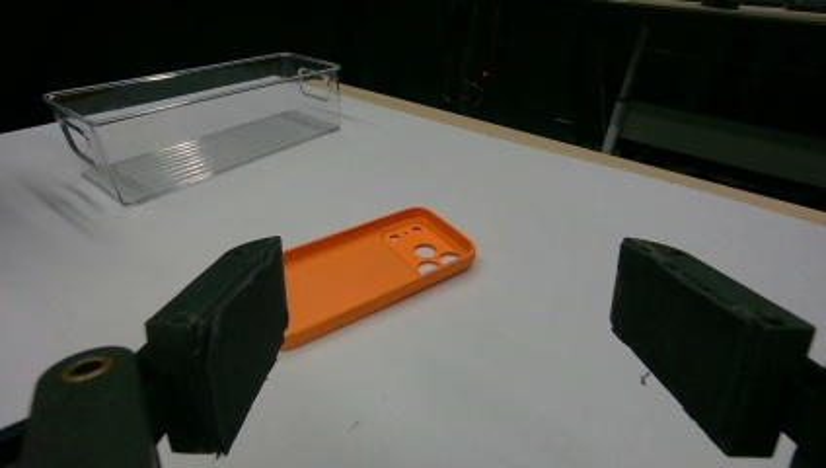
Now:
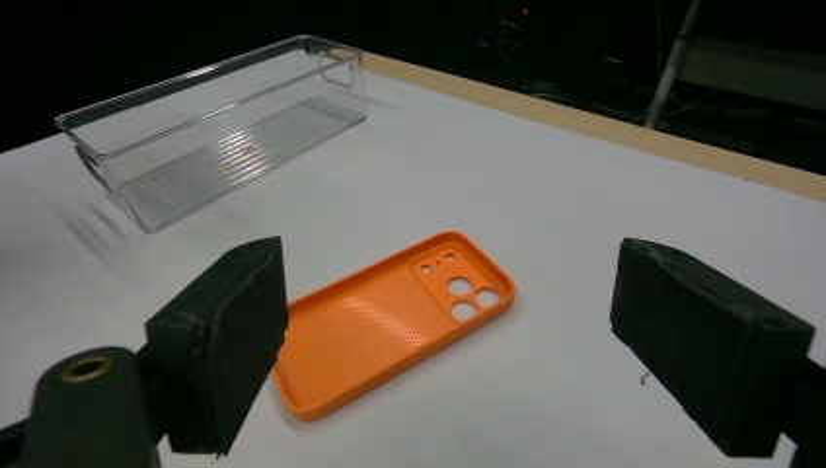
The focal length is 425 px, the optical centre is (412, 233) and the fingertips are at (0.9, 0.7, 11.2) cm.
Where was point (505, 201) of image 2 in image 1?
[467, 191]
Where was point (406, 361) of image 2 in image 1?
[372, 303]
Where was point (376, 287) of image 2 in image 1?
[349, 250]
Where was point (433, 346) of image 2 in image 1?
[398, 291]
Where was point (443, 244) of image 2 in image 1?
[411, 219]
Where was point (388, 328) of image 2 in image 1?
[358, 279]
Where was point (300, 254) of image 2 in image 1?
[277, 225]
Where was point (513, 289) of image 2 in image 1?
[473, 250]
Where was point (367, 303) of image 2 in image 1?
[339, 261]
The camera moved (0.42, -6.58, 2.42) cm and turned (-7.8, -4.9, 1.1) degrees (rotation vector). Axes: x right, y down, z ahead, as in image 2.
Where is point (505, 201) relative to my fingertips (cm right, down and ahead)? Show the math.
In image 1: (467, 191)
Lens distortion: small
Corrected for the turn = (467, 191) rotated by (7.8, 4.9, -1.1) degrees = (505, 129)
Disparity in y = 129 - 201 = -72 px
Pixels from centre = 129 - 233 = -104 px
Depth = (focal length * move down - pixels from centre * move ahead) / disparity = (425 * (-6.58) - (-104) * 2.42) / (-72) = (-2796.5 - (-251.68)) / (-72) = -2544.82 / (-72) = 35.3 cm
Right of the camera = (x - centre x) * depth / focal length = (505 - 412) * 35.3 / 425 = 7.7 cm
Down from the camera = (y - centre y) * depth / focal length = (201 - 233) * 35.3 / 425 = -2.7 cm
Offset = (right, down, depth) - fingertips = (7.7, -2.7, 35.3) - (0.9, 0.7, 11.2) = (6.8, -3.4, 24.1) cm
Between the fingers? no
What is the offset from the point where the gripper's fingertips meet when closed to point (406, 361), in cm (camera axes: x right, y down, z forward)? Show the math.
In image 1: (372, 303)
Lens distortion: small
Corrected for the turn = (372, 303) rotated by (7.8, 4.9, -1.1) degrees = (410, 245)
Disparity in y = 245 - 361 = -116 px
Pixels from centre = 245 - 233 = 12 px
Depth = (focal length * move down - pixels from centre * move ahead) / disparity = (425 * (-6.58) - 12 * 2.42) / (-116) = (-2796.5 - 29.04) / (-116) = -2825.54 / (-116) = 24.4 cm
Right of the camera = (x - centre x) * depth / focal length = (406 - 412) * 24.4 / 425 = -0.3 cm
Down from the camera = (y - centre y) * depth / focal length = (361 - 233) * 24.4 / 425 = 7.3 cm
Offset = (right, down, depth) - fingertips = (-0.3, 7.3, 24.4) - (0.9, 0.7, 11.2) = (-1.2, 6.6, 13.2) cm
Between the fingers? no
